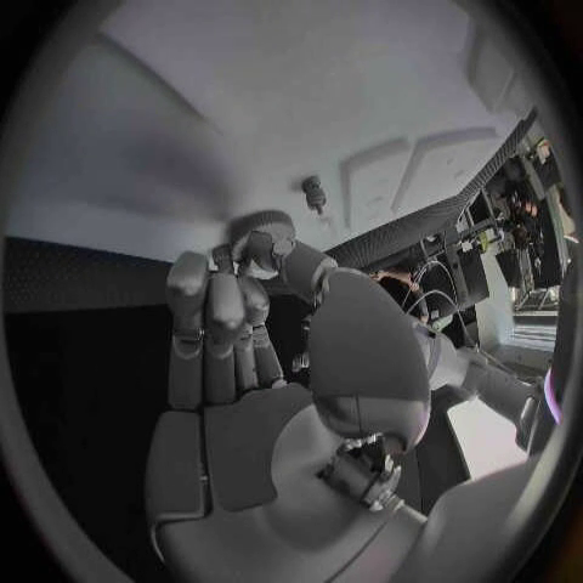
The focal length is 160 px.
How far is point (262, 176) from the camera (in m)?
0.090
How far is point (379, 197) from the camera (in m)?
0.140
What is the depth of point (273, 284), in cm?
39.2
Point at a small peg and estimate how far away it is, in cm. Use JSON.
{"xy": [315, 191], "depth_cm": 10.1}
